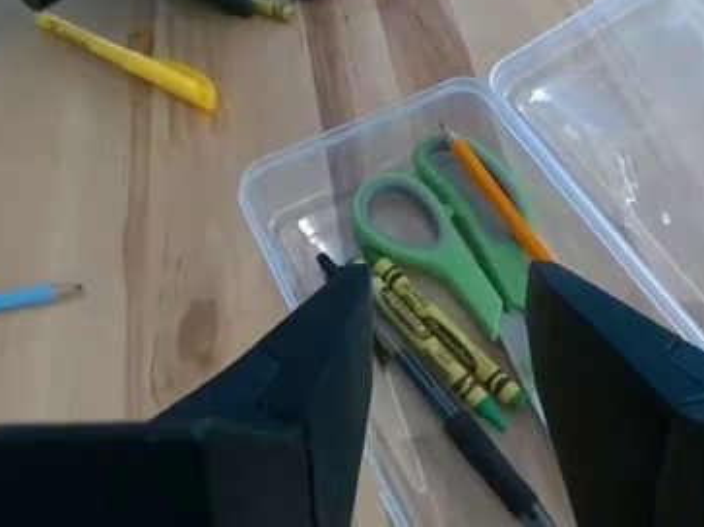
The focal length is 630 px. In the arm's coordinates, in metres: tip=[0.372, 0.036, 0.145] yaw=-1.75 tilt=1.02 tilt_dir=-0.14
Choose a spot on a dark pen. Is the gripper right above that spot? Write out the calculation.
Dark pen: pixel (464, 431)
Where the gripper would land: (440, 491)
Offset right in the picture ≈ 0.010 m
Offset up in the picture ≈ 0.018 m
Picture right, in the arm's axes = (cos(yaw), sin(yaw)) = (cos(-1.75), sin(-1.75)) = (-0.178, -0.984)
Picture up, in the arm's axes = (-sin(yaw), cos(yaw)) = (0.984, -0.178)
Move = offset right * picture right + offset up * picture up = 0.010 * (-0.178, -0.984) + 0.018 * (0.984, -0.178) = (0.016, -0.013) m
New position = tip + move = (0.372, 0.036) + (0.016, -0.013) = (0.388, 0.023) m
Distance to move = sqrt(0.016^2 + (-0.013)^2) = 0.021 m
Lined up (within 0.02 m)? 0.021 >= 0.02, so no
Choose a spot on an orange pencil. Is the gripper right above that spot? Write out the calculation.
Orange pencil: pixel (460, 148)
Where the gripper would land: (440, 491)
Offset right in the picture ≈ 0.016 m
Offset up in the picture ≈ 0.150 m
Picture right, in the arm's axes = (cos(yaw), sin(yaw)) = (cos(-1.75), sin(-1.75)) = (-0.178, -0.984)
Picture up, in the arm's axes = (-sin(yaw), cos(yaw)) = (0.984, -0.178)
Move = offset right * picture right + offset up * picture up = 0.016 * (-0.178, -0.984) + 0.150 * (0.984, -0.178) = (0.145, -0.042) m
New position = tip + move = (0.372, 0.036) + (0.145, -0.042) = (0.517, -0.006) m
Distance to move = sqrt(0.145^2 + (-0.042)^2) = 0.151 m
Lined up (within 0.02 m)? 0.151 >= 0.02, so no
